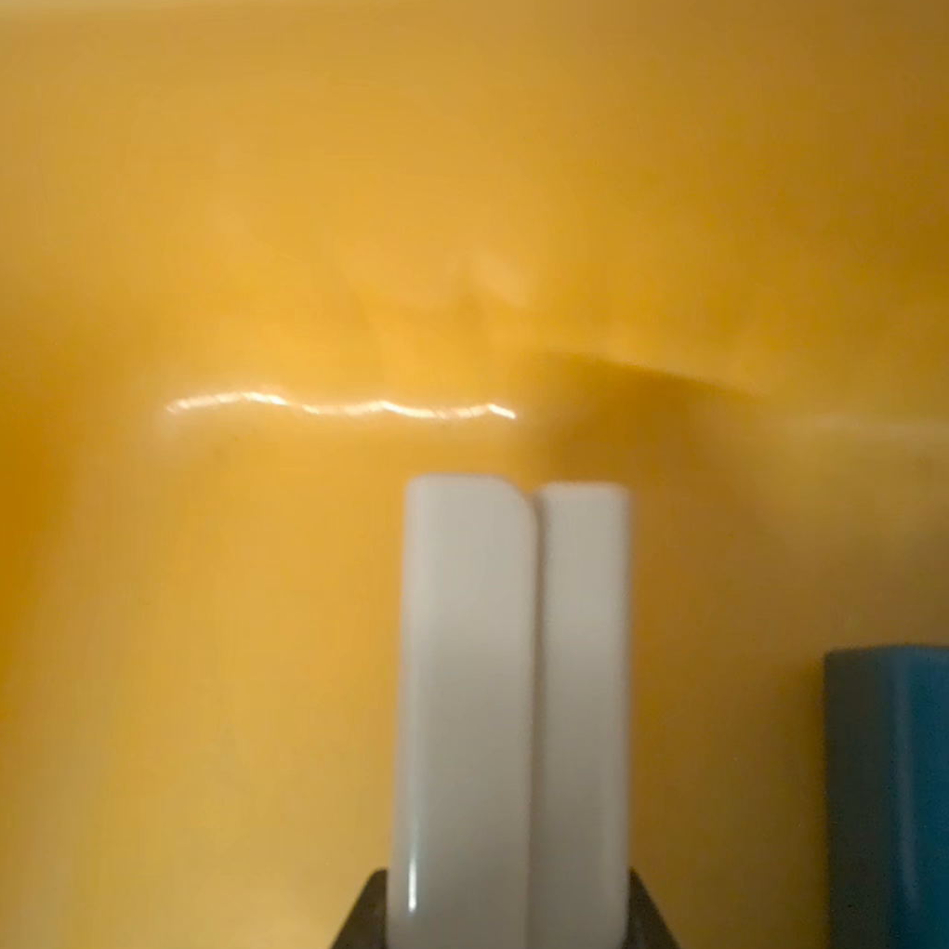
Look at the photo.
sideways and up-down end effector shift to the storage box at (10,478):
Left: 8.9 cm / up: 4.9 cm
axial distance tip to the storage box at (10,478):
4.1 cm
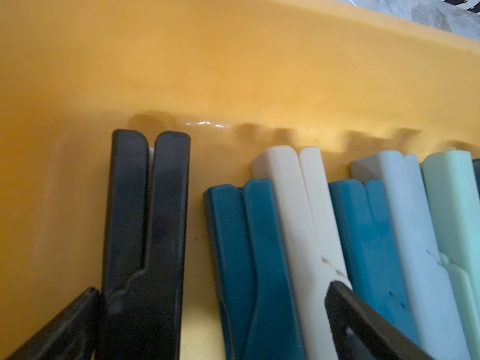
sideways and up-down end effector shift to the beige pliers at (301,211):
Right: 4.4 cm / up: 2.4 cm
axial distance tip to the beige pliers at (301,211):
2.4 cm
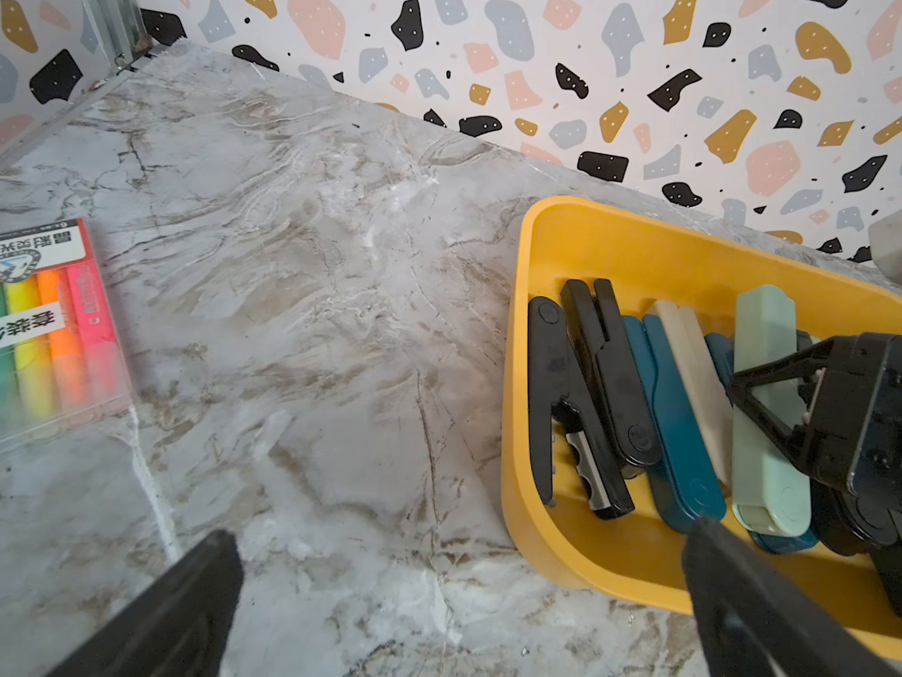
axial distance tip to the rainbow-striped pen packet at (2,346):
13.5 cm
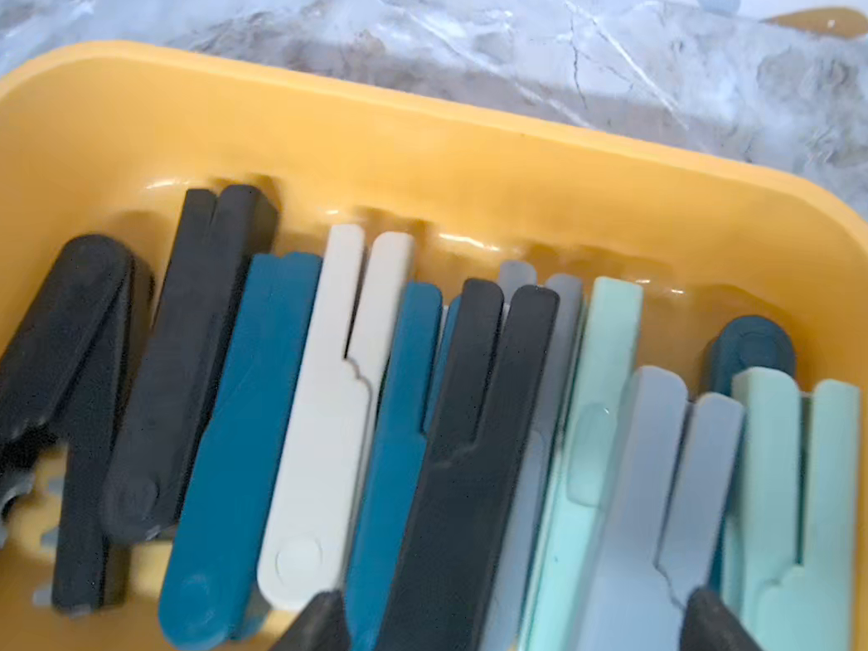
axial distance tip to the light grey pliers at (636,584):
5.2 cm
